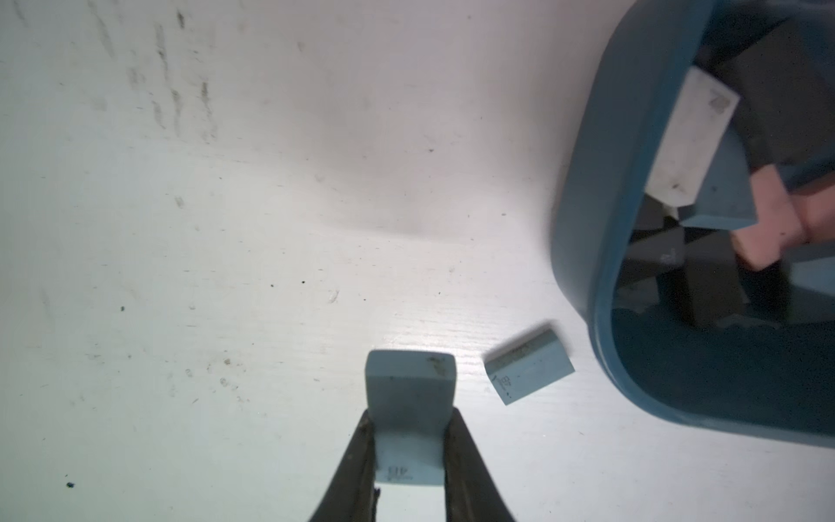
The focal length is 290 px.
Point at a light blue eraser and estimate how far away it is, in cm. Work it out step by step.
Location: (410, 379)
Opposite edges: (369, 415), (449, 419)
Apparent size = sqrt((449 - 369)^2 + (419 - 415)^2) = 80 px
Actual size ≈ 2.3 cm
Distance = focal length * actual size / apparent size = 290 * 2.3 / 80 = 8.3 cm
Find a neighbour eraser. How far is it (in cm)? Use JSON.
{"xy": [706, 104], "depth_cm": 11.1}
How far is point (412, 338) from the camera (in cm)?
17.2
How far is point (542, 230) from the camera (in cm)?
15.2
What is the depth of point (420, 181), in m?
0.147
